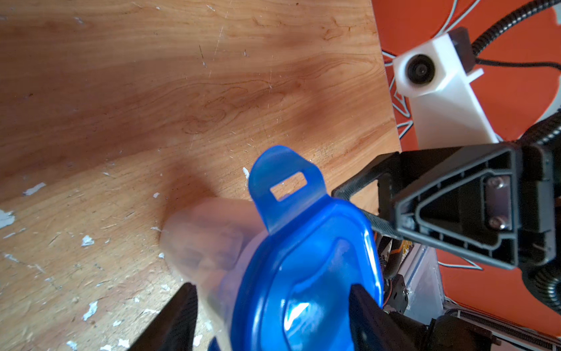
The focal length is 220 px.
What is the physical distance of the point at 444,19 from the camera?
0.429 metres

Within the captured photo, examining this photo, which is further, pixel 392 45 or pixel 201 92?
pixel 392 45

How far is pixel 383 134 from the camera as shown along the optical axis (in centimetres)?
43.3

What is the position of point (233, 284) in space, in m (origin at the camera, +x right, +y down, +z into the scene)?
(-0.018, 0.039, 0.086)

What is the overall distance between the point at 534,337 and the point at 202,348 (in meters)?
0.729

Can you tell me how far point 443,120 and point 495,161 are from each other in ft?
0.161

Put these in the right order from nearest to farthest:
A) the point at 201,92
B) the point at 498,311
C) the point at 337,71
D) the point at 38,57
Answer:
the point at 38,57 → the point at 201,92 → the point at 337,71 → the point at 498,311

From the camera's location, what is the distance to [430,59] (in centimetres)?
16.3

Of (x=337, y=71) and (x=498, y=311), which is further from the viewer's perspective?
(x=498, y=311)

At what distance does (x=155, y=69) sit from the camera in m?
0.180

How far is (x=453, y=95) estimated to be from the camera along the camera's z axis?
165mm

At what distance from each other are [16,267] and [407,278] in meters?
0.576

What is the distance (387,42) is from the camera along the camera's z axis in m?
0.508

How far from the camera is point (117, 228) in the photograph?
6.40 inches

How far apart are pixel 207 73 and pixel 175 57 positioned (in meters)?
0.029

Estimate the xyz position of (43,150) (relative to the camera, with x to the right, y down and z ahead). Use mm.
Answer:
(-151, -15, 138)

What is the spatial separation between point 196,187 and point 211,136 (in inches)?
1.85

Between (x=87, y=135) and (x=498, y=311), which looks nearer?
(x=87, y=135)

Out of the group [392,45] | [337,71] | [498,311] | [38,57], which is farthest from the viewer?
[498,311]

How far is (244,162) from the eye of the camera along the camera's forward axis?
0.766 ft

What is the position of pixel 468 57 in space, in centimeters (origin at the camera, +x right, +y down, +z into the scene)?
(13.8, -8.2, 16.5)

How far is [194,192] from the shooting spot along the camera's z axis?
0.653ft

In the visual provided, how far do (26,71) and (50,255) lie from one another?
109 millimetres
